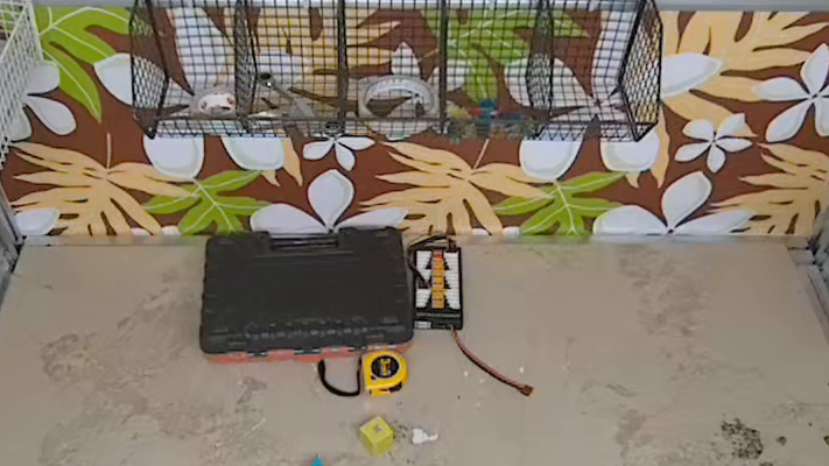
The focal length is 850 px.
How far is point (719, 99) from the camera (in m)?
1.077
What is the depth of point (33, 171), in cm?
116.9
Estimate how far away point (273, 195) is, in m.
1.214
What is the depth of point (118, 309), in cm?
116.7
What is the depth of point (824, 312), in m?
1.181
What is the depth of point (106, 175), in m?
1.186
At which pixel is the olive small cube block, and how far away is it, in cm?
(378, 435), 99.5 cm
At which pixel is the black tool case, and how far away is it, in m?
(308, 291), 1.137 m
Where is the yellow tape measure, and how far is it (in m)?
(385, 369), 1.059 m
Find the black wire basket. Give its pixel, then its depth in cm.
(346, 41), 98.3 cm
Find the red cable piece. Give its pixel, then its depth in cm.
(478, 365), 109.3 cm
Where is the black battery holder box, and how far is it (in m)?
(437, 272), 1.178 m
